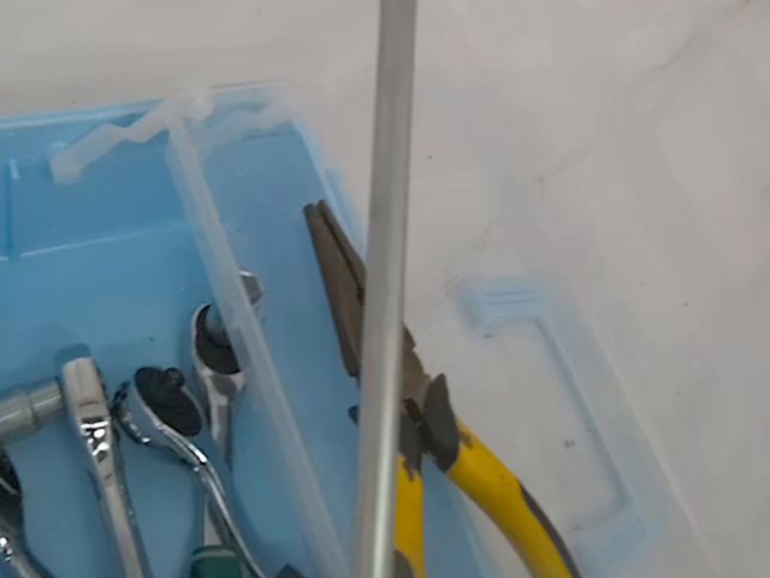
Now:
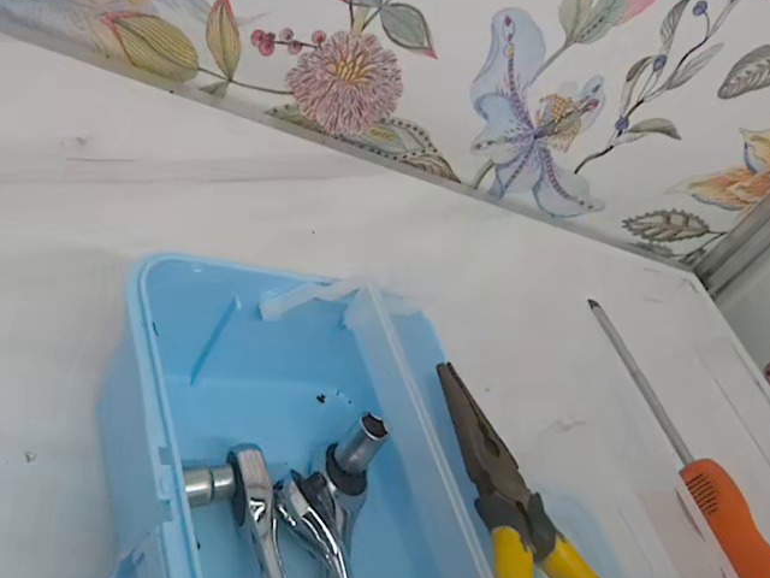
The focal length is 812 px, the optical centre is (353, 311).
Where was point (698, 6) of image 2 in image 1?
out of view
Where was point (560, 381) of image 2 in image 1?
[531, 114]
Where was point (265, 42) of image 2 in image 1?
out of view
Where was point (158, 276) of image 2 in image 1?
out of view
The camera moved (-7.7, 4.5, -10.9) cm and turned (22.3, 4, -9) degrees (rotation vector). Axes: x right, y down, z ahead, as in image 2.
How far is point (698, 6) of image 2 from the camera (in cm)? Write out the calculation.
In image 1: out of view, so can't triangulate
Estimated depth ≈ 63.6 cm
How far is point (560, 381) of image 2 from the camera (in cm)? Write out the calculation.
In image 1: (531, 114)
Lens distortion: small, but non-square pixels can throw off triangulation
Estimated depth ≈ 56.3 cm
